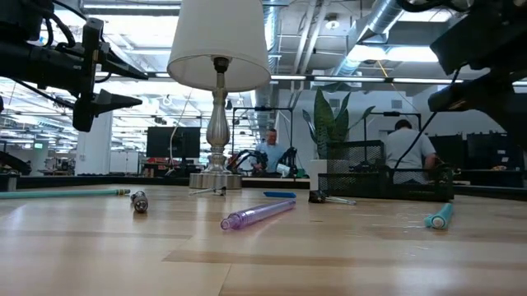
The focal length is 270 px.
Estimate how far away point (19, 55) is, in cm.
37.7
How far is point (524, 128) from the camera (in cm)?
23.6
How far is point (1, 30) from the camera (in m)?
0.385
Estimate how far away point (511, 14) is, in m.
0.185
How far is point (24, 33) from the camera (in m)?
0.393
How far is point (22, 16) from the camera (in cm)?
38.2
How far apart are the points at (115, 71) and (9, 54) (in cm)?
12.9
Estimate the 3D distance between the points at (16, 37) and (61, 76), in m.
0.091
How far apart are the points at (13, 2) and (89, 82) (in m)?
0.134
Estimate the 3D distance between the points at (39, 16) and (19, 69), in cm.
9.0
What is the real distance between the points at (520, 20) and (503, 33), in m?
0.016
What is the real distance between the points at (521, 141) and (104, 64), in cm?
51.7
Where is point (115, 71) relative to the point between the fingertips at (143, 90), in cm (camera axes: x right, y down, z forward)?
-2.0, -1.7, -5.6
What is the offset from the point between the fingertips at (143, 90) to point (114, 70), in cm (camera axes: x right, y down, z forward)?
-2.0, -1.9, -5.9
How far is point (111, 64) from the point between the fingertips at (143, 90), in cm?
7.5
